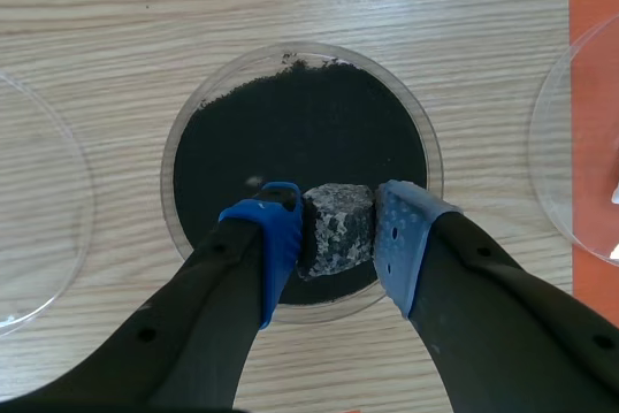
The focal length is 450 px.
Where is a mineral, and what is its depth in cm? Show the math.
Pixel: (338, 229)
Endpoints: (334, 274), (341, 184)
Size in the image = √((341 - 334)² + (274 - 184)²) = 90 px
Physical size ≈ 2.9 cm
Distance from the camera = focal length × physical size / size in the image = 450 × 2.9 / 90 = 14.5 cm
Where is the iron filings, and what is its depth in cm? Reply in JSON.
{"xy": [293, 142], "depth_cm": 15.8}
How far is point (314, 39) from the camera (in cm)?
15.6
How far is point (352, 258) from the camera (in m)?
0.145
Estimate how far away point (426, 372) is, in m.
0.174
